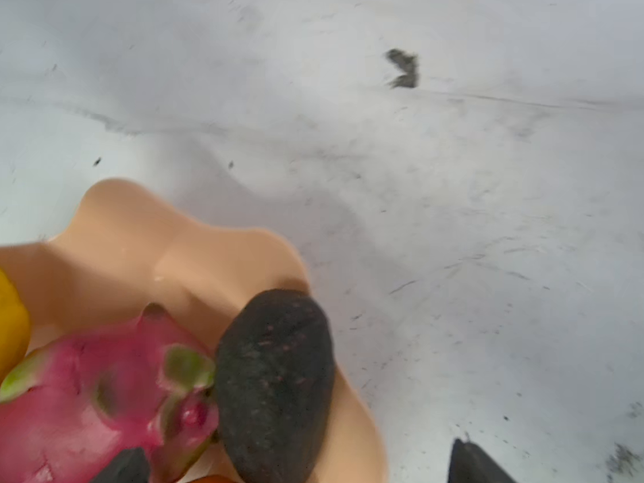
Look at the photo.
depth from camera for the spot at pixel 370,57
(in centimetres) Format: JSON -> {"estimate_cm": 27.8}
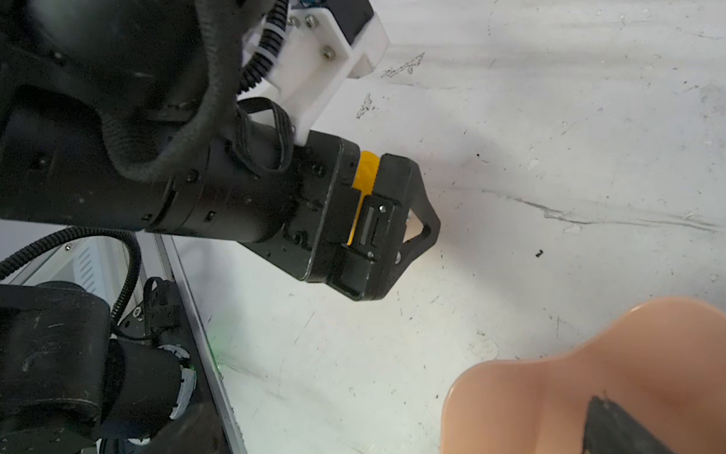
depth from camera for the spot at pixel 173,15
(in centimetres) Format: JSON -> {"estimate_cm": 9.1}
